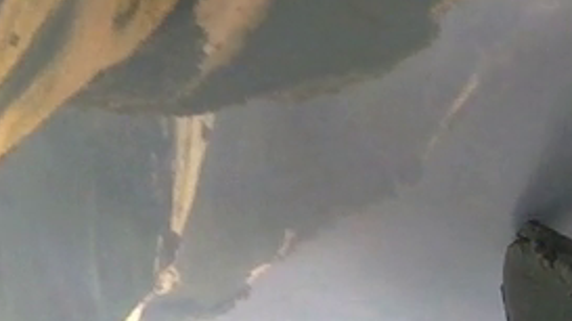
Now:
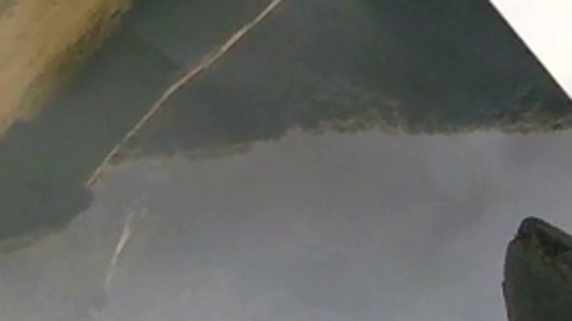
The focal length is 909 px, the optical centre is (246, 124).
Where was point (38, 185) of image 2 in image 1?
[364, 11]
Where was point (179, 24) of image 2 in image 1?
out of view
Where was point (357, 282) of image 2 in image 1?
out of view
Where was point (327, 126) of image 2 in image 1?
out of view
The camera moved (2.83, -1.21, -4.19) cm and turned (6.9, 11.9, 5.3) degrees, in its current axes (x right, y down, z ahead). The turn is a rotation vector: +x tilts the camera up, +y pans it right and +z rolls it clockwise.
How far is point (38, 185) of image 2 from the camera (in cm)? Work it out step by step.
In image 1: (364, 11)
Lens distortion: small
Without the rotation = (364, 11) rotated by (-6.9, -11.9, -5.3) degrees = (168, 120)
Shift in x = 168 - 38 = 130 px
Pixels from centre = 168 - 246 = -78 px
Depth = (focal length * move right - pixels from centre * move ahead) / shift = (909 * 2.83 - (-78) * (-4.19)) / 130 = (2572.47 - 326.82) / 130 = 2245.65 / 130 = 17.3 cm
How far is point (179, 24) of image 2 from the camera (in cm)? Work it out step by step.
In image 1: out of view, so can't triangulate
Depth ≈ 14.6 cm
